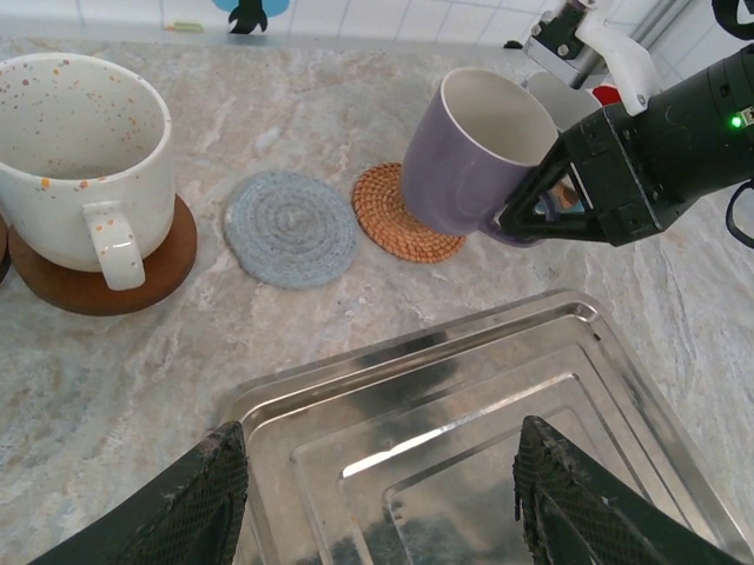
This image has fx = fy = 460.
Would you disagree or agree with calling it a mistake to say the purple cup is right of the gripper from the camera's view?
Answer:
disagree
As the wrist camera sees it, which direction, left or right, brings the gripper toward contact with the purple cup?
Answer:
right
